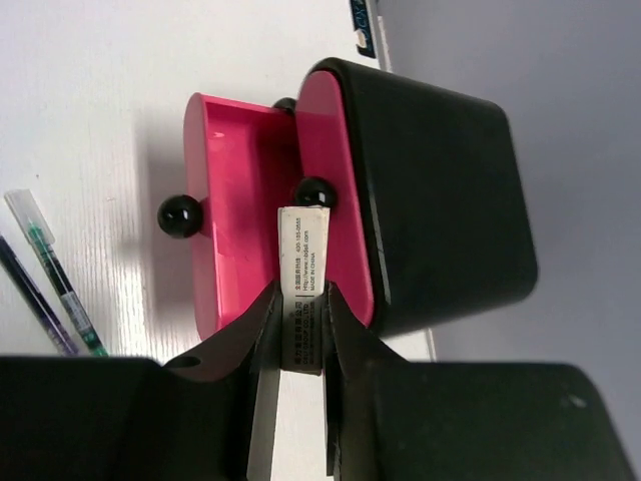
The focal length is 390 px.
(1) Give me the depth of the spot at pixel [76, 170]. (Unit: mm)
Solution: 314 millimeters.
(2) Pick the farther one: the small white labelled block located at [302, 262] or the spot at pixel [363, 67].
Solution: The spot at pixel [363, 67].
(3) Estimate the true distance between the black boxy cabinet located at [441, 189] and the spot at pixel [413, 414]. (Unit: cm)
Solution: 26.7 centimeters.
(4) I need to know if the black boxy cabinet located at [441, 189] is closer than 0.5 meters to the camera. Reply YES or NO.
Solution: YES.
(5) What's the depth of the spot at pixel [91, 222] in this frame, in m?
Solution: 0.314 meters.
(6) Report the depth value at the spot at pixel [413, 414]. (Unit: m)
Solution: 0.031 meters.
